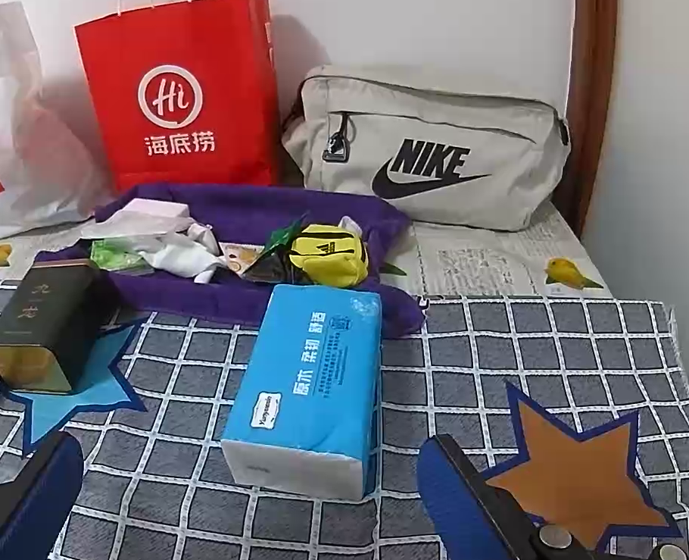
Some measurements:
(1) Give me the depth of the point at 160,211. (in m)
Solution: 0.520 m.
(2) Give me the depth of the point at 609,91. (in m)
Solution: 0.607 m.
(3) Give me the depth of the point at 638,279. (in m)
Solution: 0.591 m.
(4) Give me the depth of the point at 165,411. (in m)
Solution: 0.338 m.
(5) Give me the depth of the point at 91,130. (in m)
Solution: 0.624 m.
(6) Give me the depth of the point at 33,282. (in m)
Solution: 0.365 m.
